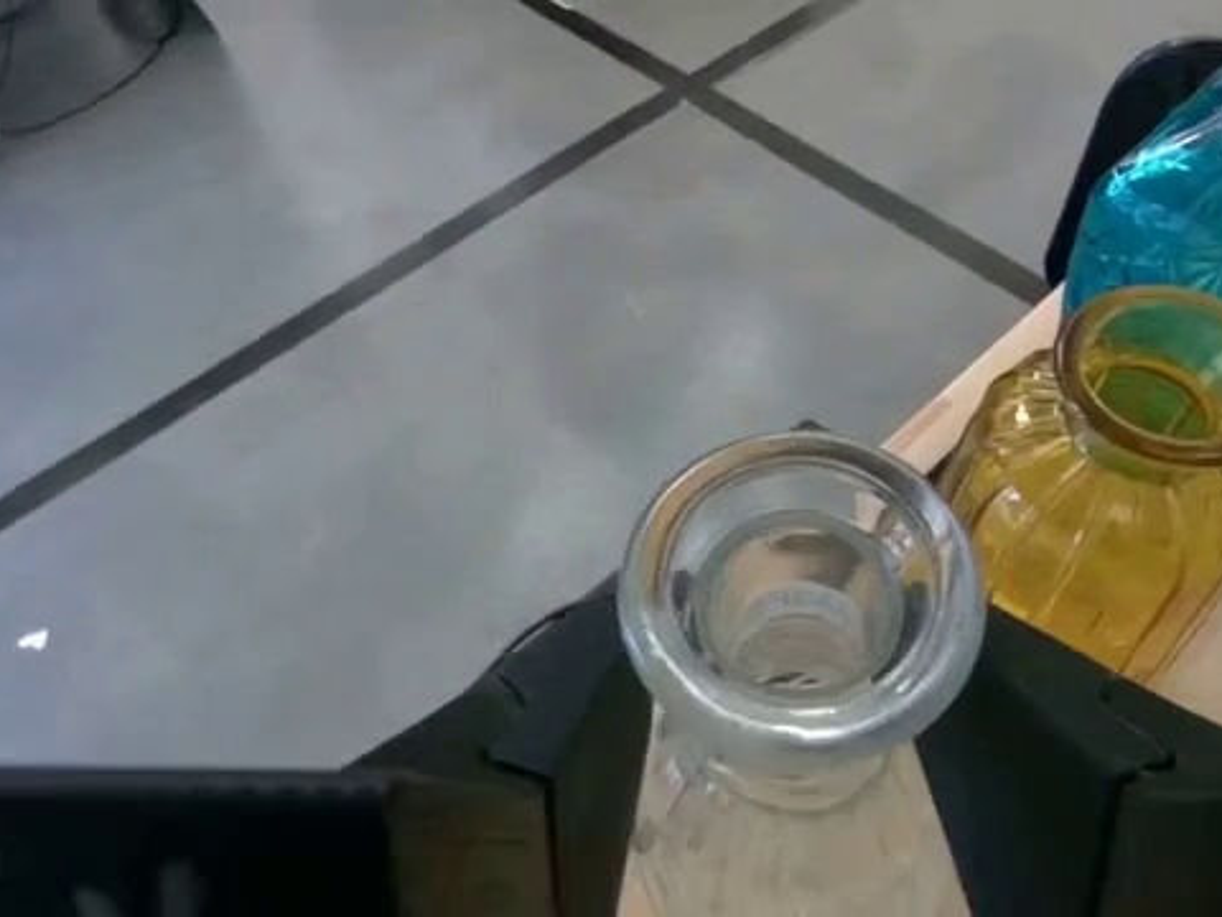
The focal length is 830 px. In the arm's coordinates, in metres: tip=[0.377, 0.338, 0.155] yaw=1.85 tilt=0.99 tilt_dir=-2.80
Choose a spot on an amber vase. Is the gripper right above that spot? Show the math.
Amber vase: pixel (1106, 480)
Spot straight below the gripper: (789, 609)
Gap right in the picture ≈ 0.053 m
Gap up in the picture ≈ 0.029 m
Picture right, in the arm's axes = (cos(yaw), sin(yaw)) = (cos(1.85), sin(1.85)) = (-0.276, 0.961)
Picture up, in the arm's axes = (-sin(yaw), cos(yaw)) = (-0.961, -0.276)
Move = gap right · picture right + gap up · picture up = 0.053 · (-0.276, 0.961) + 0.029 · (-0.961, -0.276) = (-0.042, 0.043) m
Goal = tip + move = (0.377, 0.338) + (-0.042, 0.043) = (0.335, 0.381) m
Length of the move = √((-0.042)² + 0.043²) = 0.060 m
Lined up (within 0.02 m)? 0.060 ≥ 0.02, so no
